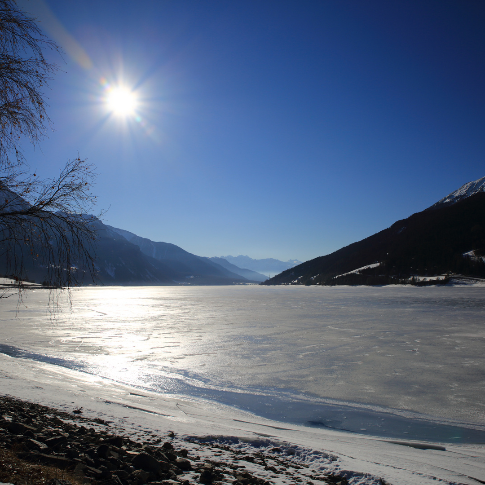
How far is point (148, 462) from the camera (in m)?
3.46
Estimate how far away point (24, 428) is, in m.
4.11
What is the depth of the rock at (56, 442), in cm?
380.3
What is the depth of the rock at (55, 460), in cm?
324.0
